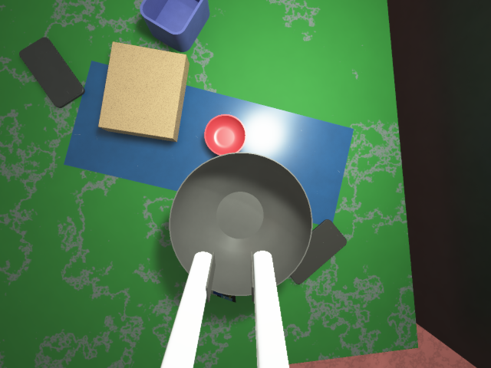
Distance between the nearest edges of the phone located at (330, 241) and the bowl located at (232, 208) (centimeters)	5.2 cm
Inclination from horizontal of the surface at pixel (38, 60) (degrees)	0 deg
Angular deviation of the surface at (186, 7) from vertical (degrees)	90 deg
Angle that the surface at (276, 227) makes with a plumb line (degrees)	49 deg
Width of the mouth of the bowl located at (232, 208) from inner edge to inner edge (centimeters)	25.2 cm
